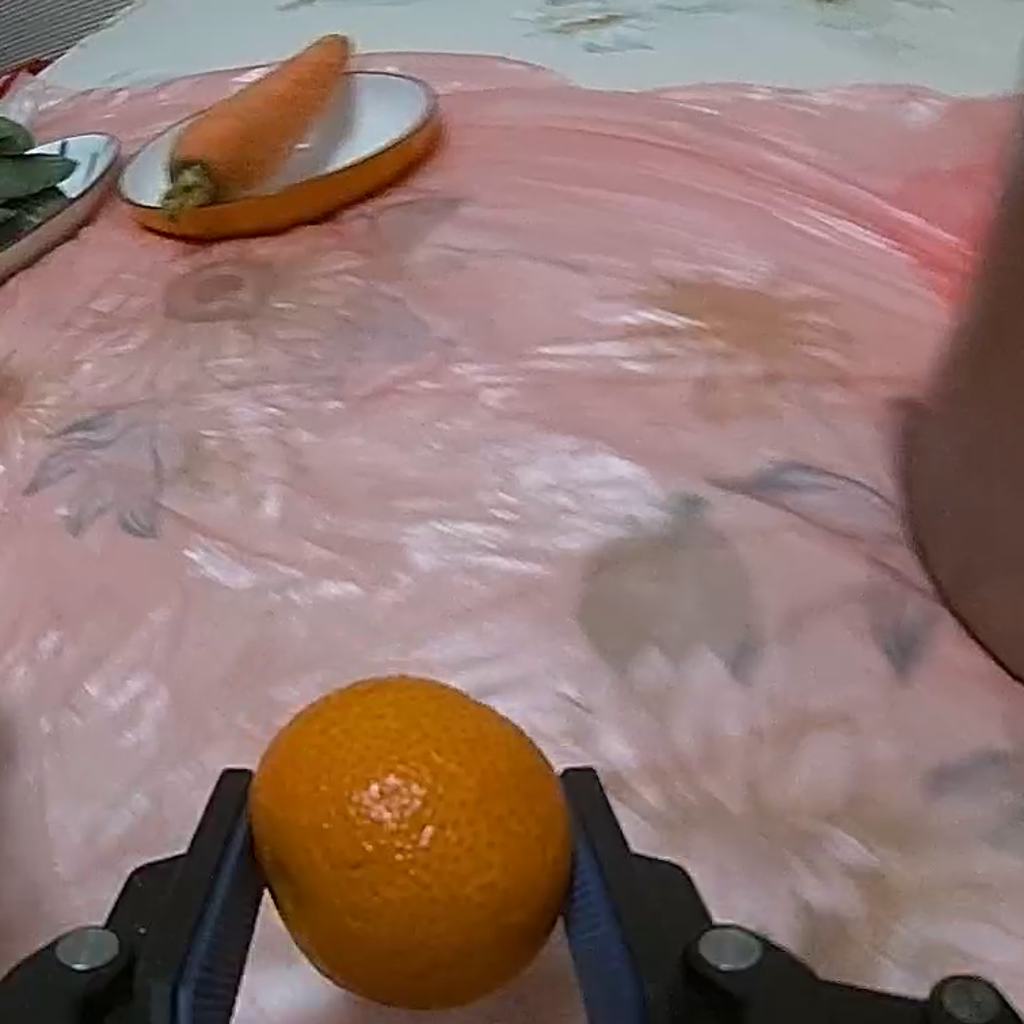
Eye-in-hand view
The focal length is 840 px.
is the orange seen at (x=403, y=810) over 6 centimeters wide
Return JSON.
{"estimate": false}

Range to the orange seen at (x=403, y=810)? Measure in cm. Return JSON.
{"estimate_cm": 9.0}

